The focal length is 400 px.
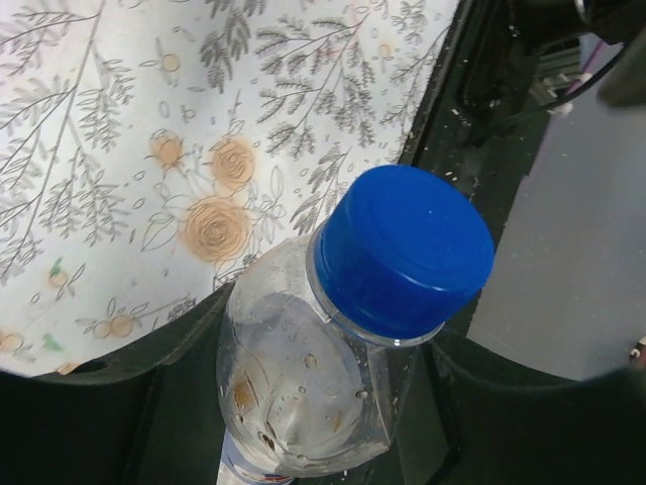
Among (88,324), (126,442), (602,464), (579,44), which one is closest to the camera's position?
(602,464)

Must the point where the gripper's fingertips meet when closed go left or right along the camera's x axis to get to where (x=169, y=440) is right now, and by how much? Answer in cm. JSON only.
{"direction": "left", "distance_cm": 2.7}

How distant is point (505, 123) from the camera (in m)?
0.34

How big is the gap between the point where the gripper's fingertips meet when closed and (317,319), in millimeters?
71

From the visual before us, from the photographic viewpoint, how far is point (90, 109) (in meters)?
0.20

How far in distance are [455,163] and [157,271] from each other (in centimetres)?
24.8

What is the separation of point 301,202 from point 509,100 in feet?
0.70

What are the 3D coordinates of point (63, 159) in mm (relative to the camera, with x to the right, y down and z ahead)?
(-130, -45, 202)

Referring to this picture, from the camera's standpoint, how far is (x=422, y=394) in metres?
0.09

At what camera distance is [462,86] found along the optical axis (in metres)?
0.32

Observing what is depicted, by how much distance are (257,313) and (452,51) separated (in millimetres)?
302

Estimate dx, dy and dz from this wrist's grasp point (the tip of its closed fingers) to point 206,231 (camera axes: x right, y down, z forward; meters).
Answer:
(-0.065, -0.027, 0.092)

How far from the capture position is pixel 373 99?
0.28 metres

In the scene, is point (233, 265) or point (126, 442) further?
point (233, 265)

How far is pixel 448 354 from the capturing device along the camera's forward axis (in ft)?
0.27

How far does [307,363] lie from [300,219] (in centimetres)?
19.2

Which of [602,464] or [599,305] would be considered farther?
[599,305]

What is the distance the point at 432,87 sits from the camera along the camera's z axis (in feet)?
1.01

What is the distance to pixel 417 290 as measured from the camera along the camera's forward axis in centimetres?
6.1

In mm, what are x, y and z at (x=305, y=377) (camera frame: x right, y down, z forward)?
(-2, 28, 84)

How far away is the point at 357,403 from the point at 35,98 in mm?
212

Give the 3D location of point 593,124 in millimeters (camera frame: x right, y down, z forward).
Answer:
(293, -128, 412)

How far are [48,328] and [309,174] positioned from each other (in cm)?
17.7

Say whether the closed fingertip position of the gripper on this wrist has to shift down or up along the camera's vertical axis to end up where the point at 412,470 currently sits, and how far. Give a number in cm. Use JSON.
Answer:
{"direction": "down", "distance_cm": 3.8}

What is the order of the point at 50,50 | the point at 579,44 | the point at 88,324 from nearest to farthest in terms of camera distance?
the point at 50,50
the point at 88,324
the point at 579,44

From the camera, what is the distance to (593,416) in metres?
0.04

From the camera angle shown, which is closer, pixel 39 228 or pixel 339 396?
pixel 339 396
